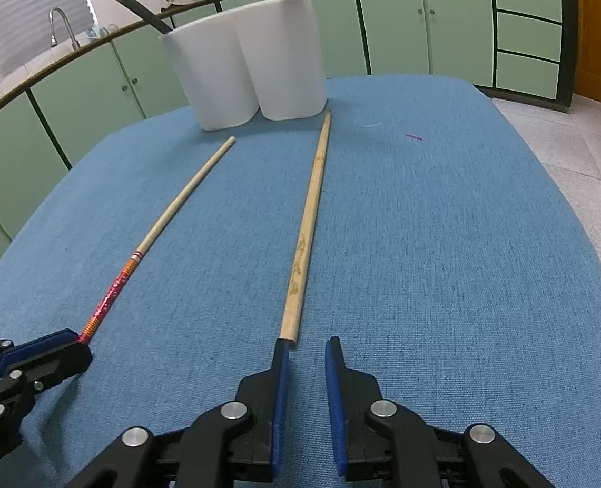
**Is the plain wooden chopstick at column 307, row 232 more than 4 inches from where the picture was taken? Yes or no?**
Yes

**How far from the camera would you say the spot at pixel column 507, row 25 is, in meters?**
1.079 meters

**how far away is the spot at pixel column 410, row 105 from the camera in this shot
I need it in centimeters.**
28.2 centimeters

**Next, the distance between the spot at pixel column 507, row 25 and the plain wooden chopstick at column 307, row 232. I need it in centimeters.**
174.9 centimeters

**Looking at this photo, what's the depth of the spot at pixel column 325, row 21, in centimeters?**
153.7 centimeters

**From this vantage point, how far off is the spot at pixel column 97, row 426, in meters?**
0.116 meters

